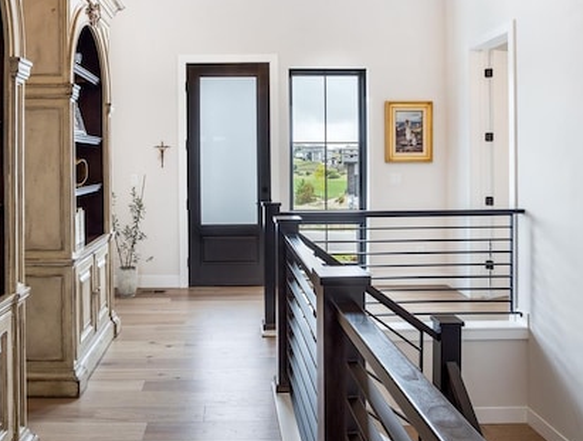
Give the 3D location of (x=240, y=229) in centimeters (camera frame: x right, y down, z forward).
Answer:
(-54, 8, 597)

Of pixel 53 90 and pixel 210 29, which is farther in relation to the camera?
pixel 210 29

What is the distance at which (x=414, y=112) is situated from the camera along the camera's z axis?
5.91 meters

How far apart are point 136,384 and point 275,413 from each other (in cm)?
90

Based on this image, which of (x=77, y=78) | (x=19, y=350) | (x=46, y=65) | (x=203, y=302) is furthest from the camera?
(x=203, y=302)

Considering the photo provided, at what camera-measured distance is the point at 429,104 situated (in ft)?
19.4

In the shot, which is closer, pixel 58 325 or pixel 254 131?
pixel 58 325

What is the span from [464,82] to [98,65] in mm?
3344

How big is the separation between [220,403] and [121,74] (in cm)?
382

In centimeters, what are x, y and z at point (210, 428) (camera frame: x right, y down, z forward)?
(-40, 102, 285)

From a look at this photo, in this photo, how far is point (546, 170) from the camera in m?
3.88

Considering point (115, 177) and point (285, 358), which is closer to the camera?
point (285, 358)

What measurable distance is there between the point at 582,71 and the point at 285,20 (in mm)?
3191

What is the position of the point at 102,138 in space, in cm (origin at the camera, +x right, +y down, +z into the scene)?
(-138, -60, 403)

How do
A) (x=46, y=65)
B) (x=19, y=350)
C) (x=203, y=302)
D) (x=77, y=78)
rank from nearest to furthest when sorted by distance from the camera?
(x=19, y=350) < (x=46, y=65) < (x=77, y=78) < (x=203, y=302)

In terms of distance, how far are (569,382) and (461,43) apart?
3.23 m

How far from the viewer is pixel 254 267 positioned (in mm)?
6000

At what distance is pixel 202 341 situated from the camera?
4161 mm

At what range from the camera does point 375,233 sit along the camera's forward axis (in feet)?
19.9

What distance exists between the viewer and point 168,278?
5.92 meters

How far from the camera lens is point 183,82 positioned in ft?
18.8

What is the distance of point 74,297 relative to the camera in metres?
3.24

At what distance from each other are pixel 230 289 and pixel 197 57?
2420mm
